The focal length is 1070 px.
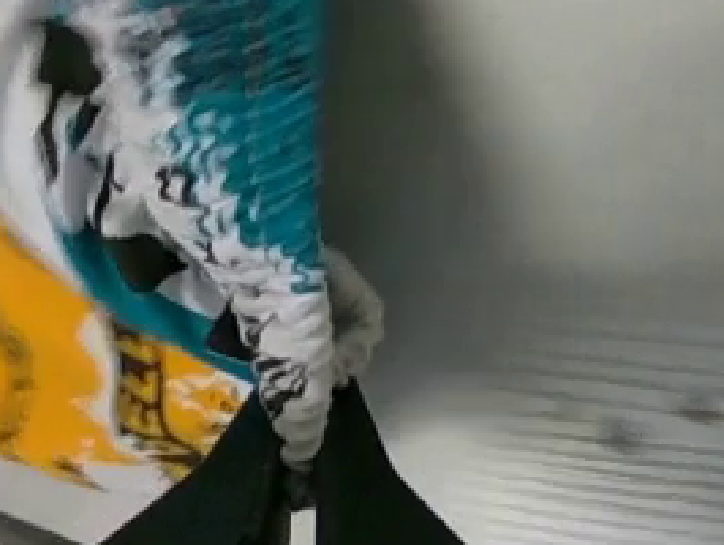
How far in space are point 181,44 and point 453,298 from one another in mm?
54

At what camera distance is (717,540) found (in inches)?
5.97

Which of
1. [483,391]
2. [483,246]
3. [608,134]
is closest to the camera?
[608,134]

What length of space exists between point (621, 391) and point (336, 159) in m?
0.049

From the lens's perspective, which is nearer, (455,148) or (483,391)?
(455,148)

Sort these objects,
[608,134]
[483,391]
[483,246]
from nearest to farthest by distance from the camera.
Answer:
1. [608,134]
2. [483,246]
3. [483,391]

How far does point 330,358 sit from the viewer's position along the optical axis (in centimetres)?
12.8

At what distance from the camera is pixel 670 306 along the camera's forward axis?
0.411ft

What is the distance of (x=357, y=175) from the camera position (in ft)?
0.471

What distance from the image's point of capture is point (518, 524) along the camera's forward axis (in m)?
0.182

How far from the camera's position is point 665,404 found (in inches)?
5.44

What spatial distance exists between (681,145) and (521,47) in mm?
19

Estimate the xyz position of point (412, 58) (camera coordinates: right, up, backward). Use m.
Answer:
(0.006, 0.025, -0.123)

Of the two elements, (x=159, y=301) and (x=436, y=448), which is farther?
(x=436, y=448)

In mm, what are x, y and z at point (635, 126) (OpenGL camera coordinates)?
(28, 15, -111)

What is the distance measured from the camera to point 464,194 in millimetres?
134

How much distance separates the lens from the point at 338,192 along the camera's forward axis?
5.84 inches

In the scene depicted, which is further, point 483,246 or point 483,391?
point 483,391

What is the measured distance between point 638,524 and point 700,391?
37mm

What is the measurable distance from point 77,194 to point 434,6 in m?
0.054

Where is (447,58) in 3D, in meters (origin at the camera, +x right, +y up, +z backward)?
(0.010, 0.024, -0.120)

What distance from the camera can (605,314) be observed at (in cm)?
13.3
